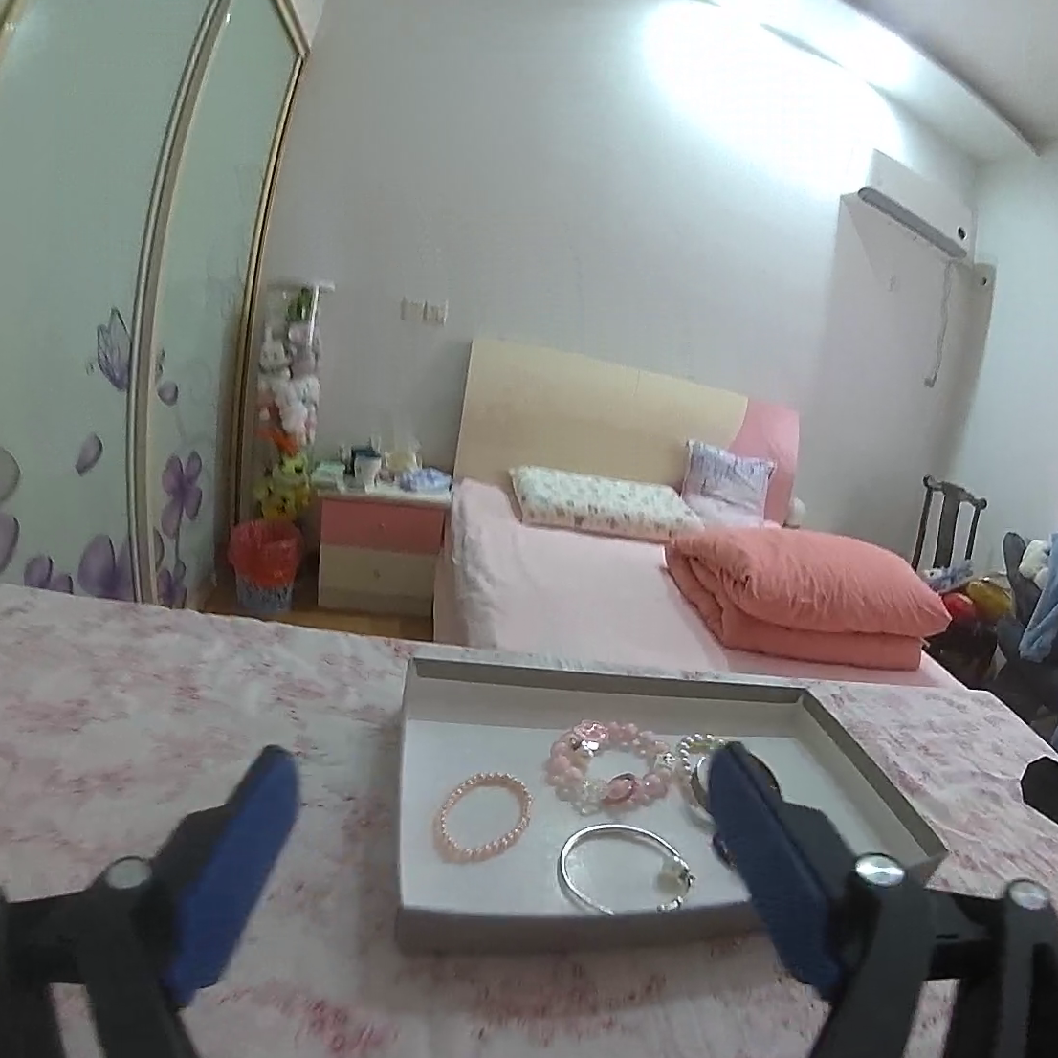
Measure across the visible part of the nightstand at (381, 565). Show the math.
Physical span ≈ 45.8 cm
Endpoints: (379, 612), (385, 486)
Apparent span = √((385 - 379)² + (612 - 486)²) = 126 px
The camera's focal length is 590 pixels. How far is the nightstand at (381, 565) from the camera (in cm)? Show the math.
Distance from the camera = focal length · physical span / apparent span = 590 · 45.8 / 126 = 214.5 cm
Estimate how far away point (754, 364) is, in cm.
224.6
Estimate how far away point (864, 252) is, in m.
2.055
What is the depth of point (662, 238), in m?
1.997
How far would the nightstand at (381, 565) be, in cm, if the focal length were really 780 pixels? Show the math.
Distance from the camera = focal length · physical span / apparent span = 780 · 45.8 / 126 = 283.5 cm
